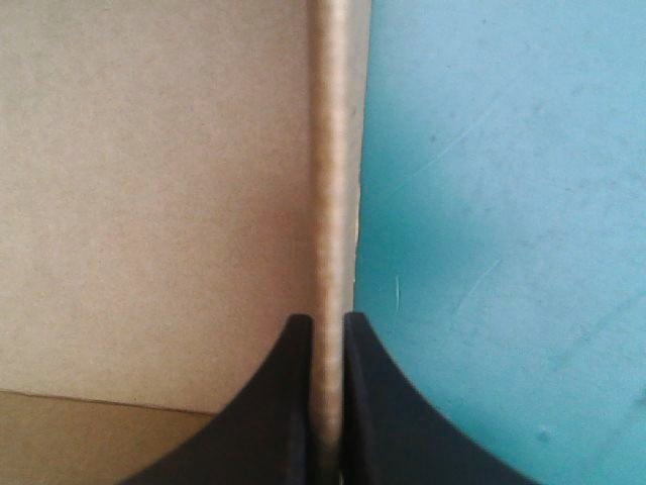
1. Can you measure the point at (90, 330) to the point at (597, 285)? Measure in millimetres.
178
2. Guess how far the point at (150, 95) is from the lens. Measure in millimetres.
161
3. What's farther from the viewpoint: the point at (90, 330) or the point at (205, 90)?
point at (90, 330)
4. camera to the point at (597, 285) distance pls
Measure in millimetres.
168
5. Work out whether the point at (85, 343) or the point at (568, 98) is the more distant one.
point at (85, 343)
